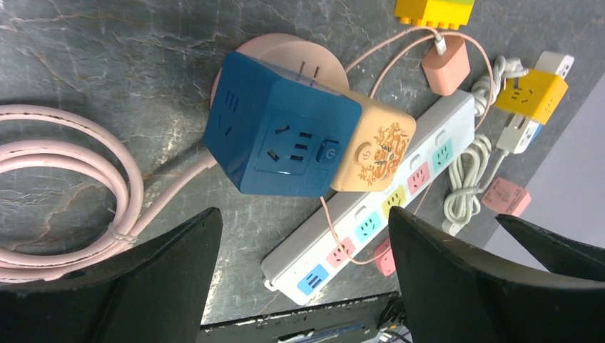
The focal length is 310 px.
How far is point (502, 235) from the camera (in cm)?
79.5
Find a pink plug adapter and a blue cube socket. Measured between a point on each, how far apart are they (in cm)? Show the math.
Pink plug adapter: pixel (507, 198), depth ≈ 57.8 cm
Blue cube socket: pixel (282, 121), depth ≈ 14.2 cm
Difference across the image ≈ 39.6 cm
Depth difference = 57.8 - 14.2 = 43.6 cm
Straight-line distance = √(difference across the image² + depth difference²) = √(39.6² + 43.6²) = 58.9 cm
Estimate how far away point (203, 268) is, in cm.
12.0
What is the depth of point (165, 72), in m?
0.18
